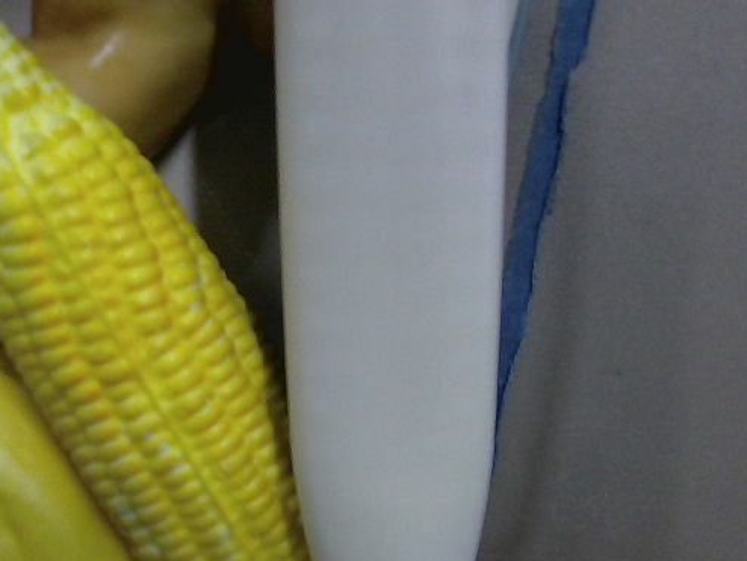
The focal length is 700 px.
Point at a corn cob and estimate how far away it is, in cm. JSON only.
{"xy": [120, 321], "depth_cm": 12.6}
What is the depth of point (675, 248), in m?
0.181
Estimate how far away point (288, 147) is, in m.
0.110
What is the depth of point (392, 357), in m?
0.113
